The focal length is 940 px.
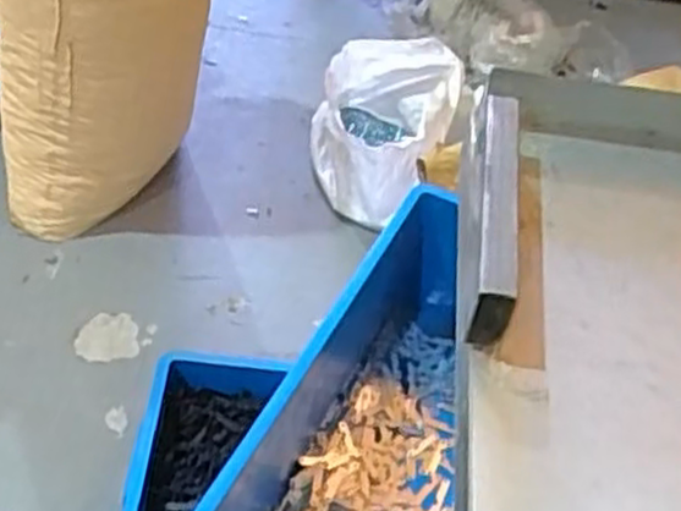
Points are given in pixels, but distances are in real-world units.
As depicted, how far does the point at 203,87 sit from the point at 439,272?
980 millimetres

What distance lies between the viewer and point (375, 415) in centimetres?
117.7

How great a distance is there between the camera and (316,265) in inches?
64.99

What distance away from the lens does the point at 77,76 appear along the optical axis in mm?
1427

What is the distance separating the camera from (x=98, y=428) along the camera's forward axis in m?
1.386

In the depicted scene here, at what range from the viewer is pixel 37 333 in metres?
1.476

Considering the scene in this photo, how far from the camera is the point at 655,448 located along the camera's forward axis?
0.451m

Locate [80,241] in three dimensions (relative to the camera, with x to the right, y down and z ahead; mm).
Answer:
(-455, -25, 1626)

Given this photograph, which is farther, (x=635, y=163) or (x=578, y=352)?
(x=635, y=163)

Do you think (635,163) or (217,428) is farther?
(217,428)

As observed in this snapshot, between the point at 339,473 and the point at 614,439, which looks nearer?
the point at 614,439

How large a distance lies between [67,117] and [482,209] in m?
1.099

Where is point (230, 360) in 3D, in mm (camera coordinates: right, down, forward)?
(-144, 137, 1224)

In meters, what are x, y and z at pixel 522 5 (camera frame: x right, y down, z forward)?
(0.468, -0.643, 2.426)

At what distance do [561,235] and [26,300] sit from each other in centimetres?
116.9

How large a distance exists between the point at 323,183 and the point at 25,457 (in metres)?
0.756

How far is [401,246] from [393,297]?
7.4 cm

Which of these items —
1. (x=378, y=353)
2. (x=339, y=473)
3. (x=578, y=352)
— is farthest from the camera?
(x=378, y=353)

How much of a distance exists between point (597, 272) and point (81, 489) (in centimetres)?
95.5

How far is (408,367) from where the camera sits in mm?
1241

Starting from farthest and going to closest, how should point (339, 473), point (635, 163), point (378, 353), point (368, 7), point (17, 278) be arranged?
point (368, 7)
point (17, 278)
point (378, 353)
point (339, 473)
point (635, 163)

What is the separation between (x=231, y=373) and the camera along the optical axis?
122.7 cm

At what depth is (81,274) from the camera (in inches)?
62.19
